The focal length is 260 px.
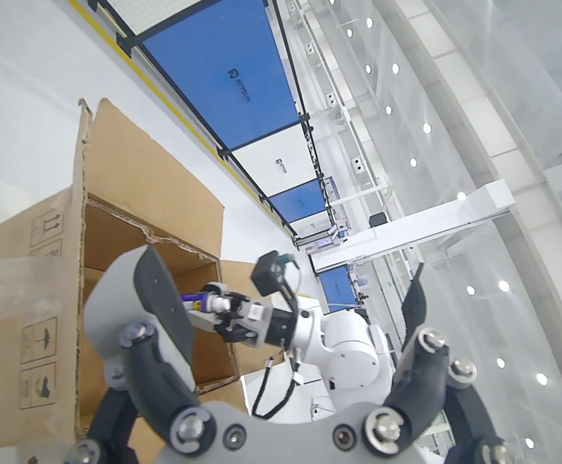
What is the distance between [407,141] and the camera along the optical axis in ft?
22.61

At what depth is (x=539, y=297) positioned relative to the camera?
4.50m

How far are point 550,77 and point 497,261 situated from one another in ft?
11.04

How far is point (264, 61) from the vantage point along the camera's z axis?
2363 millimetres

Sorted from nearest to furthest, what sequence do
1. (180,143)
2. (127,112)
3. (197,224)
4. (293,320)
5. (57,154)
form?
(293,320), (197,224), (57,154), (127,112), (180,143)

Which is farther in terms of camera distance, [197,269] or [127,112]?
[127,112]

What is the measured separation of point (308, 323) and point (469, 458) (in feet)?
1.06

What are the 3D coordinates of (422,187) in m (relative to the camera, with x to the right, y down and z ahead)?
(3.626, -1.139, 6.670)

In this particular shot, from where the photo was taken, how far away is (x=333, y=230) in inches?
232.33

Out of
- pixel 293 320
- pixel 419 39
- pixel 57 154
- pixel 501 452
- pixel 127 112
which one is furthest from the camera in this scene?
pixel 419 39

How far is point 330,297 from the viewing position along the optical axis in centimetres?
656.8

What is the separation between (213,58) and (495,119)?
210.46 inches

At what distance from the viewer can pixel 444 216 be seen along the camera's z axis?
5.34 metres

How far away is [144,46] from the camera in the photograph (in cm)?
204.2

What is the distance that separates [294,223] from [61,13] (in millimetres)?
4401

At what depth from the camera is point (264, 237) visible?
3.88m

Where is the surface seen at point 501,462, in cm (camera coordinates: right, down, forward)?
(5.5, 5.8, 5.4)

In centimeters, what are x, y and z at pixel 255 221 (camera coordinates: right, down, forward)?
(-35.4, -14.9, 373.7)

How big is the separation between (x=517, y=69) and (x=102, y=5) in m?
5.86

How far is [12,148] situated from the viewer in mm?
953

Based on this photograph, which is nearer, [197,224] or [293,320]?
[293,320]

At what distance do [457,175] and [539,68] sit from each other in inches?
90.69

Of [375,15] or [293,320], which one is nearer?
[293,320]
